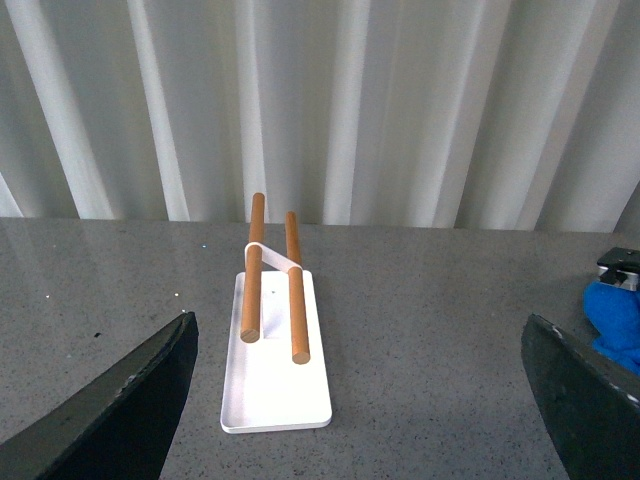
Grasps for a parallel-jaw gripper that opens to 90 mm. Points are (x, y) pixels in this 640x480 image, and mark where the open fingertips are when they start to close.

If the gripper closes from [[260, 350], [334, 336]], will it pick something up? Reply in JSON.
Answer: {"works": false, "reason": "finger_hits_object"}

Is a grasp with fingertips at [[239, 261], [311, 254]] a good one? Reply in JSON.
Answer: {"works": true}

